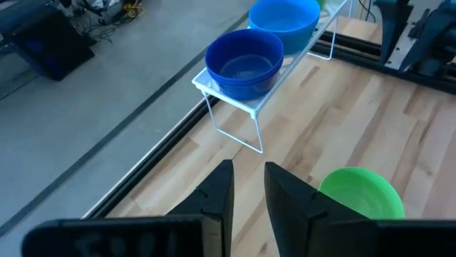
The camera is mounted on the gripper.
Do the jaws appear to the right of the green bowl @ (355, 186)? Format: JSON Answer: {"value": false}
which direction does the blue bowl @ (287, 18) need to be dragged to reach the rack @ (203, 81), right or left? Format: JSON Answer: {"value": "left"}
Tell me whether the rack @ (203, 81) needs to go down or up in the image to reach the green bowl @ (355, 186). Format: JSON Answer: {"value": "down"}
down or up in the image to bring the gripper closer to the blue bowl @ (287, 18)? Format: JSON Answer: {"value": "up"}
